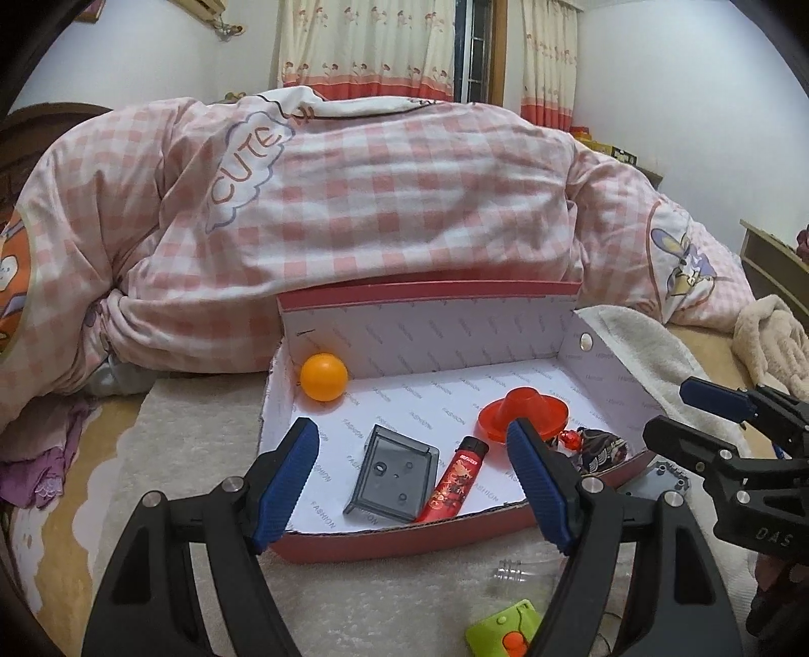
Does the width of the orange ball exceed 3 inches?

no

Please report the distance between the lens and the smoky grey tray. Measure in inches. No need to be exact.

roughly 7 inches

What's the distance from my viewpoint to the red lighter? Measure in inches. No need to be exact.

roughly 7 inches

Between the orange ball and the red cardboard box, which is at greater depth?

the orange ball

